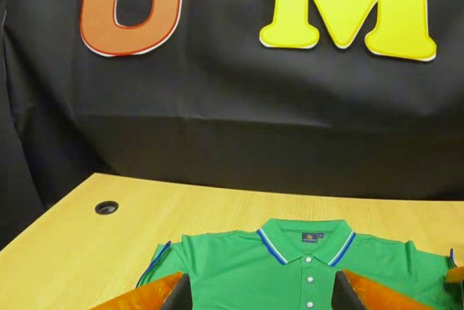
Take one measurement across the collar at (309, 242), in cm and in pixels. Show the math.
Real size ~ 14.9 cm
Edges: (261, 241), (350, 243)
Size in the image = sqrt((350 - 261)**2 + (243 - 241)**2) = 89 px
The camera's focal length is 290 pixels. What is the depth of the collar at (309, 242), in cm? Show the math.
Distance from the camera = focal length * real size / size in the image = 290 * 14.9 / 89 = 48.6 cm
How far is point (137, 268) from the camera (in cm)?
39.4
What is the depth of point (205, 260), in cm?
42.6
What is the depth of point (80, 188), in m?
0.592
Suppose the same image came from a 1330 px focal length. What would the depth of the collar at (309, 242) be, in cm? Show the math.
Distance from the camera = focal length * real size / size in the image = 1330 * 14.9 / 89 = 222.7 cm
